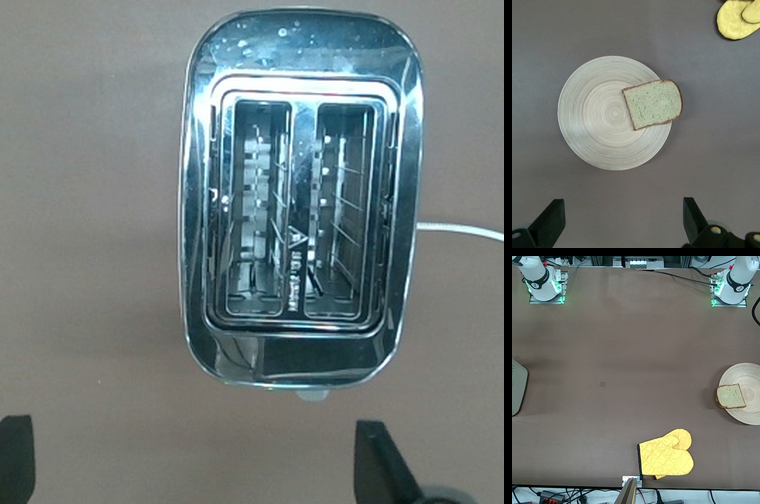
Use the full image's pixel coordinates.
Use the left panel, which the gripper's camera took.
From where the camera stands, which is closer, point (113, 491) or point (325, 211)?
point (325, 211)

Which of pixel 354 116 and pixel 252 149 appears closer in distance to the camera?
pixel 354 116

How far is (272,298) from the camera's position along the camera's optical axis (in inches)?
15.48

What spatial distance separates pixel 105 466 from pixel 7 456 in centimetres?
50.1

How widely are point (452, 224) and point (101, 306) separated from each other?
359 millimetres

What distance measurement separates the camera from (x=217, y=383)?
1.880 ft

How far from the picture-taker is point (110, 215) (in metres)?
0.534

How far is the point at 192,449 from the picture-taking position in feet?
1.928

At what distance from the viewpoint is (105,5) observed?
0.495 metres

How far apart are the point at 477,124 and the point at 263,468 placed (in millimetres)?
414

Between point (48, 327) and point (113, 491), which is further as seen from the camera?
point (113, 491)

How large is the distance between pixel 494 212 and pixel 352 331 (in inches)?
10.04

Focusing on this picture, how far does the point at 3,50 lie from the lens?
0.501 metres

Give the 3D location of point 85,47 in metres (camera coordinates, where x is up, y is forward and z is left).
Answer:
(0.193, 0.502, 0.157)

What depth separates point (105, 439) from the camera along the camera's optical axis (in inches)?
22.96

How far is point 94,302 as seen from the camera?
552 mm

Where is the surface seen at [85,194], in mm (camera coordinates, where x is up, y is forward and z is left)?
(57, 529, 164)

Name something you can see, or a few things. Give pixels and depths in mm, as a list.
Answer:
- toaster [299,219]: 355 mm
